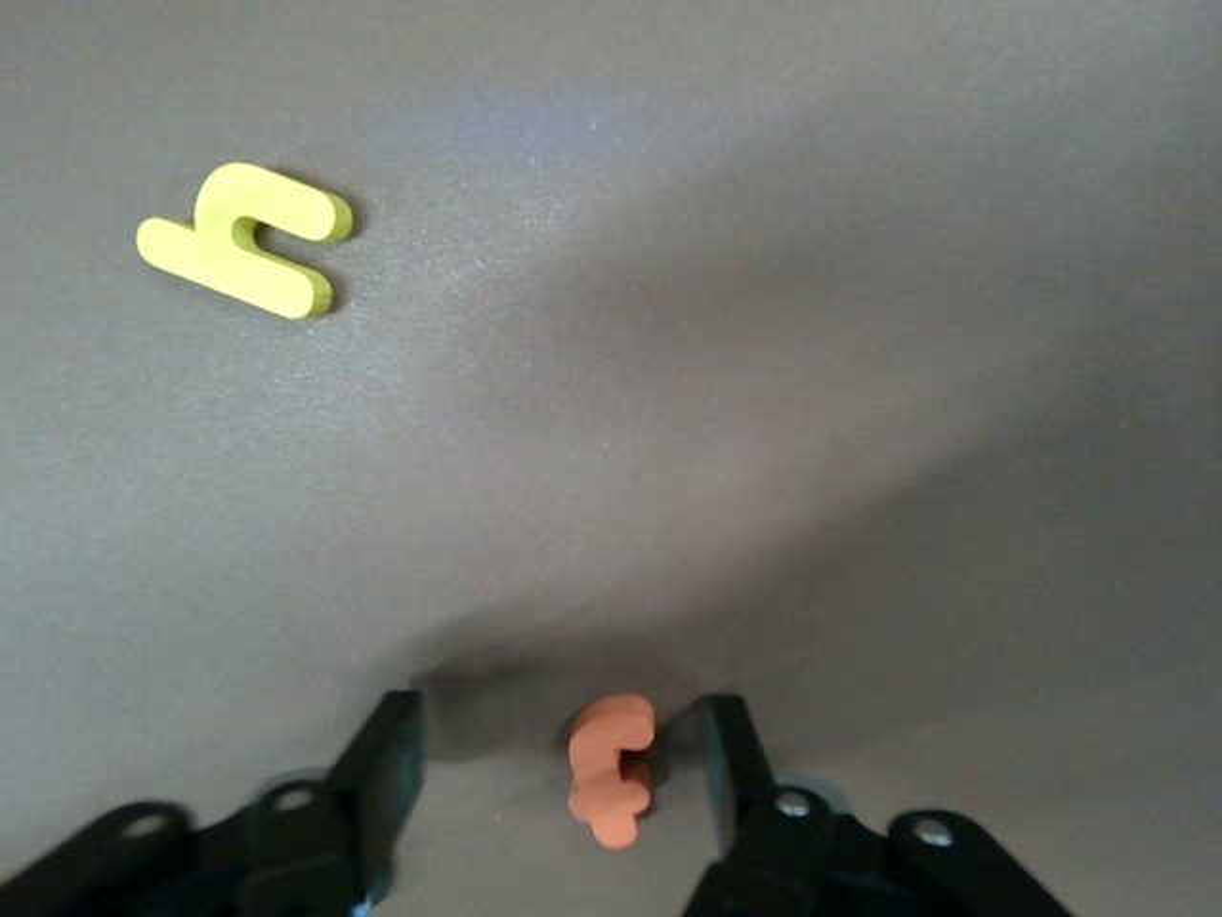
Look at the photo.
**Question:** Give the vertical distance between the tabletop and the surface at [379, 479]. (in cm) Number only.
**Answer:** 0.0

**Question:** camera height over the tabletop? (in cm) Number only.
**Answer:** 13.8

